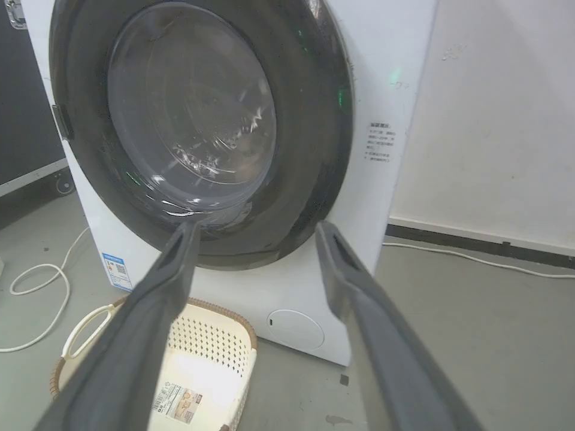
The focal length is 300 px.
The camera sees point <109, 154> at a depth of 18.9 in.
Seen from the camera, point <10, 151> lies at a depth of 35.8 in.
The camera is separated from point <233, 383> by 22.1 in.
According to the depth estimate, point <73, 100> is 17.2 in from the camera.
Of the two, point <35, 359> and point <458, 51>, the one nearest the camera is point <35, 359>.
